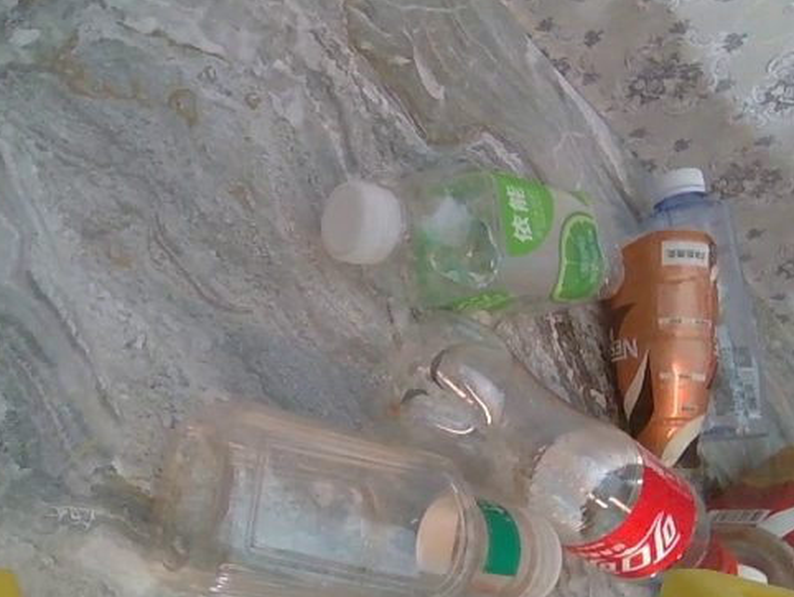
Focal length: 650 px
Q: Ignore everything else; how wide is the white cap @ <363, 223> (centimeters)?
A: 3.5
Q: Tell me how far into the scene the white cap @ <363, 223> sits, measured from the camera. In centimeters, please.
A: 25.0
